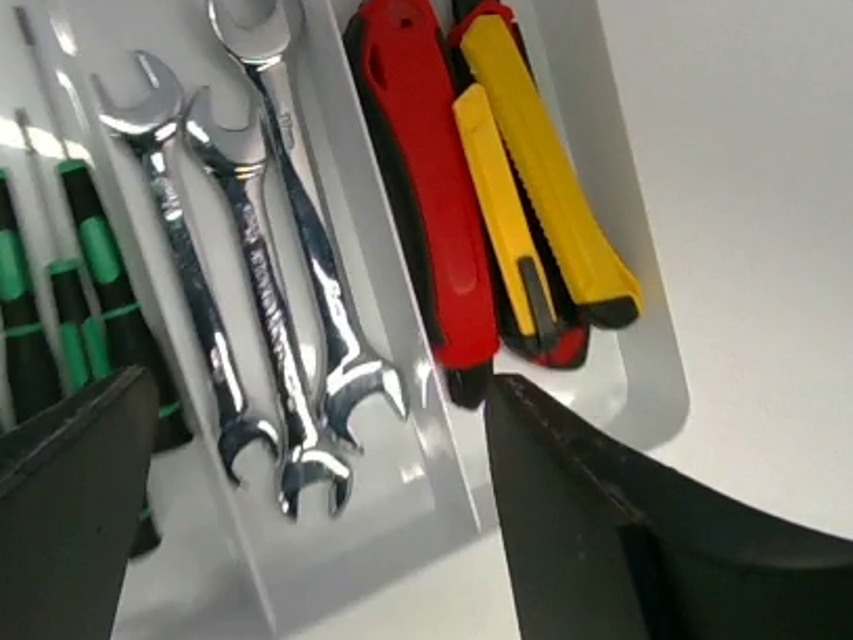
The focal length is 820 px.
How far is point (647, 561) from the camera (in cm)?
7.2
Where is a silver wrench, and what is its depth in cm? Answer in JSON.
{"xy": [356, 371], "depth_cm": 29.6}
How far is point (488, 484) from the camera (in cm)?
32.4
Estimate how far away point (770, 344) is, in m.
0.378
